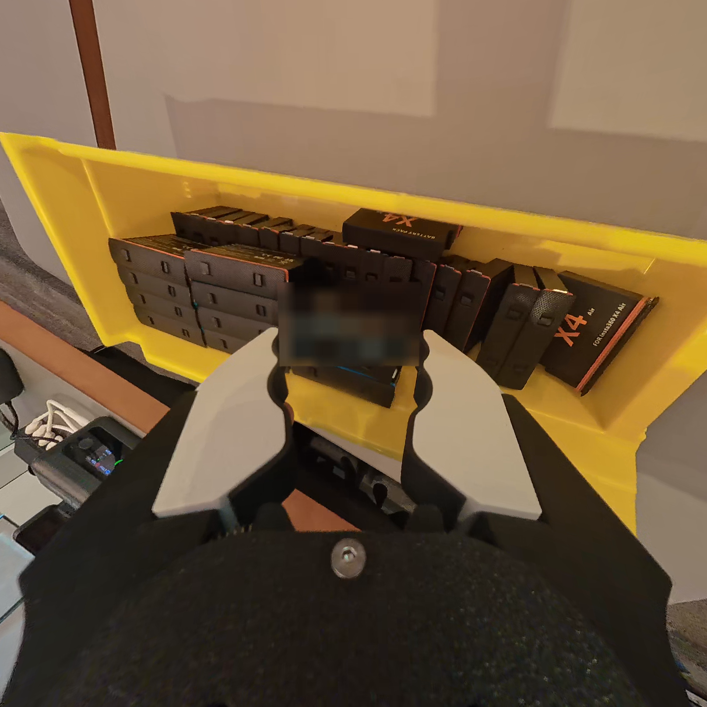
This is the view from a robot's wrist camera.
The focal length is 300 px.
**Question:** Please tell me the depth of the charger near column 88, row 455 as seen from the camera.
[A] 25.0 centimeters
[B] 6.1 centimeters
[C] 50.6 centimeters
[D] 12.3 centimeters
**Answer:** A

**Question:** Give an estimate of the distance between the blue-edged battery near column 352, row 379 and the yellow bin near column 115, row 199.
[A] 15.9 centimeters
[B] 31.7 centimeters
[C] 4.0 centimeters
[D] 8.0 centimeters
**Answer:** A

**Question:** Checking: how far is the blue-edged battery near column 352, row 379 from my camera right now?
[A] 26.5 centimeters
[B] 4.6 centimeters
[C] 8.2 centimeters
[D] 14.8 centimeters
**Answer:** D

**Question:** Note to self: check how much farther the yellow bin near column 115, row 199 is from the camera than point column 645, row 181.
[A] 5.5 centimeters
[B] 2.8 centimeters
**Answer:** B

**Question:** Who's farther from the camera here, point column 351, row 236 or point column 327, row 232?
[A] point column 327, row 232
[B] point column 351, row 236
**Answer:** A

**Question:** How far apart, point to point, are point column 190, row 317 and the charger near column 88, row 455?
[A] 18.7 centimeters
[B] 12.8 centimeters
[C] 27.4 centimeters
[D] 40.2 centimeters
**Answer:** A

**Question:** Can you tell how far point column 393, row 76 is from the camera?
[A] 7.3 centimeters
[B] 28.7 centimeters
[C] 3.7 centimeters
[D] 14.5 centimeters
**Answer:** D

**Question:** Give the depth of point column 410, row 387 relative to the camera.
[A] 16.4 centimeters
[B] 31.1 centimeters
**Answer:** A

